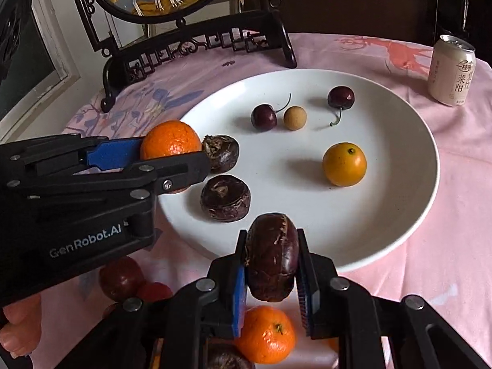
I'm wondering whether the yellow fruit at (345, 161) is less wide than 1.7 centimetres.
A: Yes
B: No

B

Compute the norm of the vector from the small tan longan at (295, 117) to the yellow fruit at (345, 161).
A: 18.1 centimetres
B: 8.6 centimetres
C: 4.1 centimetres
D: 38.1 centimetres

B

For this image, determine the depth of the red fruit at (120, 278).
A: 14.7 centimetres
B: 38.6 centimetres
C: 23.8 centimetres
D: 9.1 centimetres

A

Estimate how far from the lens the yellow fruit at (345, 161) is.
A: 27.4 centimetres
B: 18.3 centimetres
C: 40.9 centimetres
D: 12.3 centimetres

B

